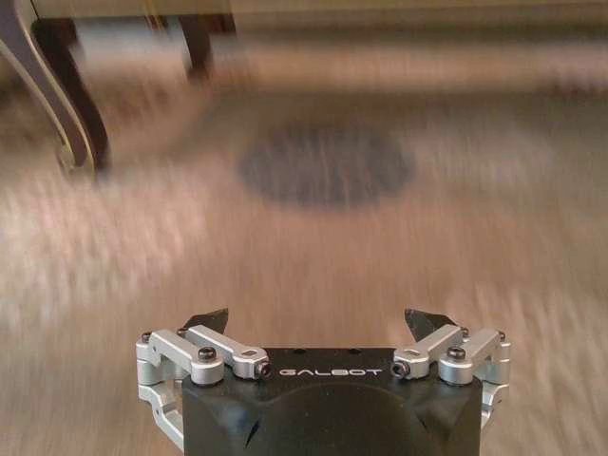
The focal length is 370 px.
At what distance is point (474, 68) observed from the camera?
1.220 metres

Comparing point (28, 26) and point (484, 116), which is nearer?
point (28, 26)

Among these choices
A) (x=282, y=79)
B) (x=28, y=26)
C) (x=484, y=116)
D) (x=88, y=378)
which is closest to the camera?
(x=88, y=378)

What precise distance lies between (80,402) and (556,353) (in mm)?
519

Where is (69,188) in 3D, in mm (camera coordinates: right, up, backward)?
(-443, 82, -713)

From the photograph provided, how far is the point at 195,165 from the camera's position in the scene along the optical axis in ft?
2.539

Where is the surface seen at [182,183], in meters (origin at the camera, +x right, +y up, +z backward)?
(-0.226, 0.092, -0.723)

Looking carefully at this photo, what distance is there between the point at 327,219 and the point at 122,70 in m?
1.123

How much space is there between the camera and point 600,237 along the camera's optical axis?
550 mm

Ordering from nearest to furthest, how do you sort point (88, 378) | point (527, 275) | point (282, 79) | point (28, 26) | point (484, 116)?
point (88, 378), point (527, 275), point (28, 26), point (484, 116), point (282, 79)

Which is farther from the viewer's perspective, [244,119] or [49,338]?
[244,119]

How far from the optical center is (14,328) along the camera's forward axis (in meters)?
0.468

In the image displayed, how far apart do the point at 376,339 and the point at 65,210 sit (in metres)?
0.579

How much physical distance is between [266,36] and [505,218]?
140.0cm

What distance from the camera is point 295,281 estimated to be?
1.695 feet

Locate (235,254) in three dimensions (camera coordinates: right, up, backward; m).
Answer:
(-0.098, -0.035, -0.567)

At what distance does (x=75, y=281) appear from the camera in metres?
0.530

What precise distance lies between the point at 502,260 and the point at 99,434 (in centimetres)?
53.4

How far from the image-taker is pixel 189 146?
840 mm

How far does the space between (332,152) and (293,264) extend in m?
0.341

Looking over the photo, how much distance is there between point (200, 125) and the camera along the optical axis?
3.039 ft

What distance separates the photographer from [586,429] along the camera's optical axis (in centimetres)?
34.1

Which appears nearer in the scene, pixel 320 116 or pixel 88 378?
pixel 88 378
